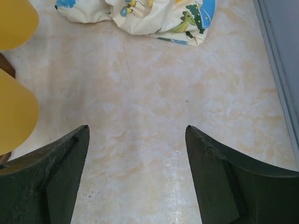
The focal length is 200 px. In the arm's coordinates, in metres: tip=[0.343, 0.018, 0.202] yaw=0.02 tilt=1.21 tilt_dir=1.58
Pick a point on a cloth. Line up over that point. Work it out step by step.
Cloth: at (153, 1)
Where the gripper would land: (135, 153)
Offset right in the image ≈ 0.026 m
Offset up in the image ≈ 0.230 m
Image right, in the arm's axes = (cos(yaw), sin(yaw)) = (cos(0.02), sin(0.02)) = (1.000, 0.020)
Image up, in the arm's axes = (-sin(yaw), cos(yaw)) = (-0.020, 1.000)
Move = offset right × image right + offset up × image up = 0.026 × (1.000, 0.020) + 0.230 × (-0.020, 1.000) = (0.021, 0.231) m
Target = tip + move = (0.343, 0.018) + (0.021, 0.231) = (0.364, 0.249) m
Length of the move = √(0.021² + 0.231²) = 0.232 m
Lined up already (within 0.02 m)? 0.232 ≥ 0.02, so no
